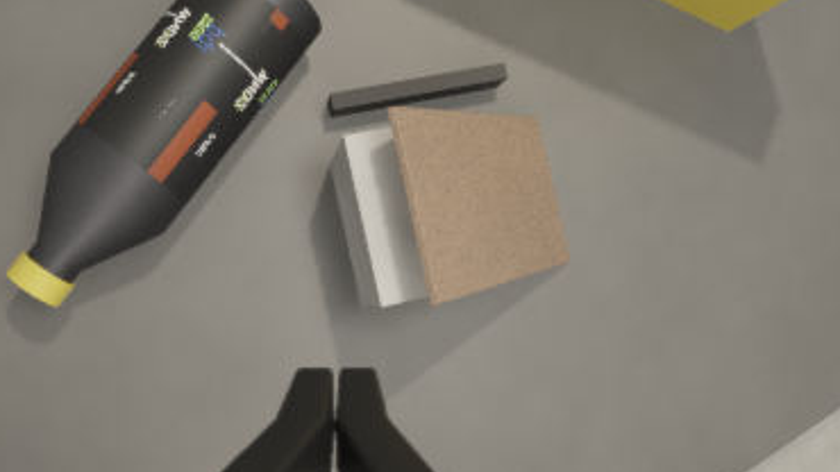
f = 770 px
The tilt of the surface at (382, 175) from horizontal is 0°.
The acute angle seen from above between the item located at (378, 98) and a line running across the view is 13°.
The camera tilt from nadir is 12°.
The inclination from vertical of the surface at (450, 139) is 45°.
